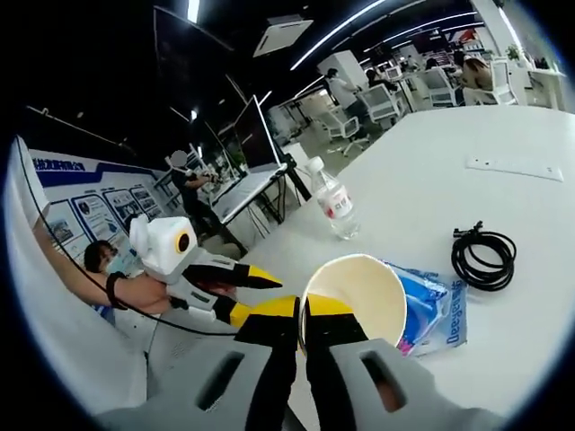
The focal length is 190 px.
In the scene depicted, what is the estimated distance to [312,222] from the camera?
518mm

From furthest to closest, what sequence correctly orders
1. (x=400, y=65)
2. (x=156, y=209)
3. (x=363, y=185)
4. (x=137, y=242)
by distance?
(x=156, y=209) → (x=400, y=65) → (x=363, y=185) → (x=137, y=242)

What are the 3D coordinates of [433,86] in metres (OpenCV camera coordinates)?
(1.864, -1.680, 1.647)

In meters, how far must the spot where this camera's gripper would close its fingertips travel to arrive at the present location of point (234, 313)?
0.108

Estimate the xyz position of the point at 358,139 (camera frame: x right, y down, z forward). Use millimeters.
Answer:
(1084, -1222, 3007)

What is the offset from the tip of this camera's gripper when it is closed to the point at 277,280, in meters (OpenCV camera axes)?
(-0.037, 0.040, 0.116)

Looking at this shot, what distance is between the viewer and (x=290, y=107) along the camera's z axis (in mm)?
4731

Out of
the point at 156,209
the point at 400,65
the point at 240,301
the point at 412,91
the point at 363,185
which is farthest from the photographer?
the point at 412,91

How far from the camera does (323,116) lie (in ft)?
9.709

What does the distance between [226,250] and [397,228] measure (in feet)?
4.411

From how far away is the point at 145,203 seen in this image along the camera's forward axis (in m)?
3.081

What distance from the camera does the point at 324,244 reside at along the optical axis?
409mm

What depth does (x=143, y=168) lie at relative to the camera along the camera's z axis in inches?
151.07

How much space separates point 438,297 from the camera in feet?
0.513

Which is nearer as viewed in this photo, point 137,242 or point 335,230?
point 137,242

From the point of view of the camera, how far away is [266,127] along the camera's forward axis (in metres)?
0.524

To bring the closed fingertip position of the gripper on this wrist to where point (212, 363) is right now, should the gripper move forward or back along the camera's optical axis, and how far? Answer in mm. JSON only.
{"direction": "back", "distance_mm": 86}

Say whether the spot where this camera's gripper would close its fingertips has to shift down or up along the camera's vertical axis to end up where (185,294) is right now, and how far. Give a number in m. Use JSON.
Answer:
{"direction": "down", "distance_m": 0.041}

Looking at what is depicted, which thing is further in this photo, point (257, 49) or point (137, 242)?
point (257, 49)

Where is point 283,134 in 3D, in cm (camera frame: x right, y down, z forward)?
(-35.4, -212.4, 501.5)

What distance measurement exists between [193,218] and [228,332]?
2.362 metres

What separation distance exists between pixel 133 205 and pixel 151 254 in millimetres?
3727

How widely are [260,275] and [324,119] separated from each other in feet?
10.707

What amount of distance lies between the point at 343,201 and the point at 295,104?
17.113 feet

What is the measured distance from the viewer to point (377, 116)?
2479 mm

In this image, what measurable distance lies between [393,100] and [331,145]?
189.2cm
